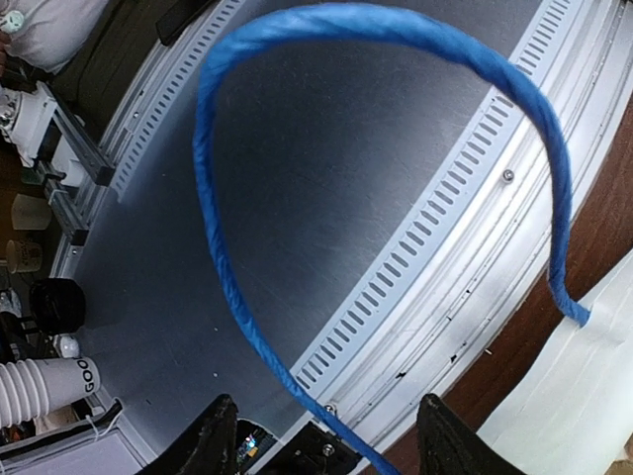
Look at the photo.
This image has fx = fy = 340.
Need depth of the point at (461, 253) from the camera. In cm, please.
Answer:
27.3 centimetres
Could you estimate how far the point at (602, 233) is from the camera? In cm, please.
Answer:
22.9 centimetres
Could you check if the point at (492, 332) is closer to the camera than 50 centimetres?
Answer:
Yes
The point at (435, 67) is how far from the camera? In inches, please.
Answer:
11.2 inches
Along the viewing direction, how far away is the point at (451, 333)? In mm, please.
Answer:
272 millimetres
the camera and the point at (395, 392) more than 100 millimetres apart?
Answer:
Yes
